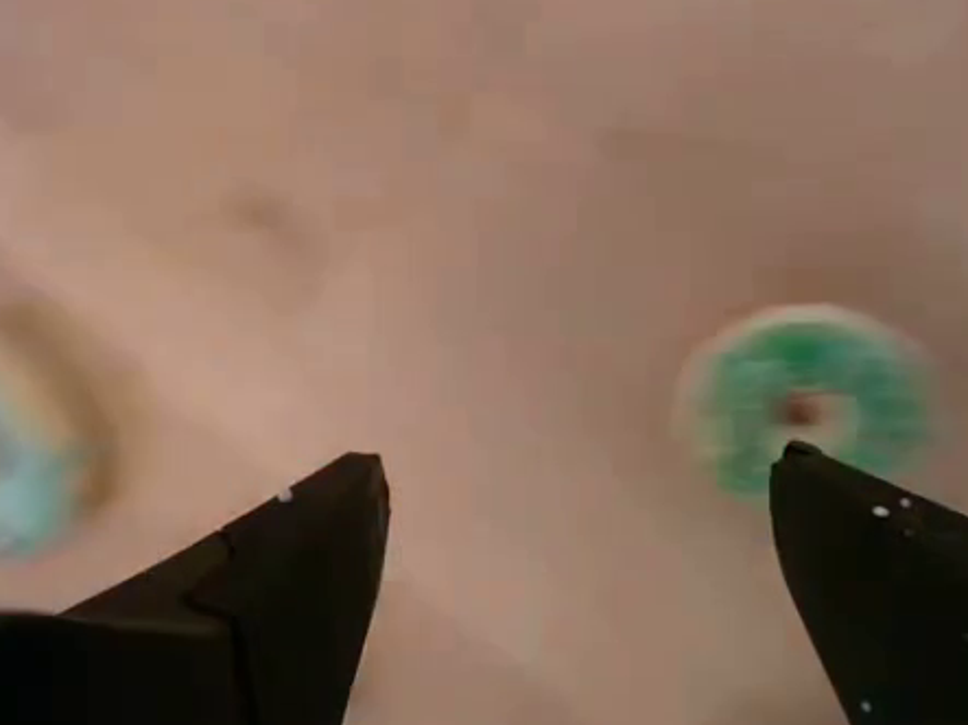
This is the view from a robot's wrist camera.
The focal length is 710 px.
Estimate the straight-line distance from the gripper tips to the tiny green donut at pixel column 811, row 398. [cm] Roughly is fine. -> 8 cm
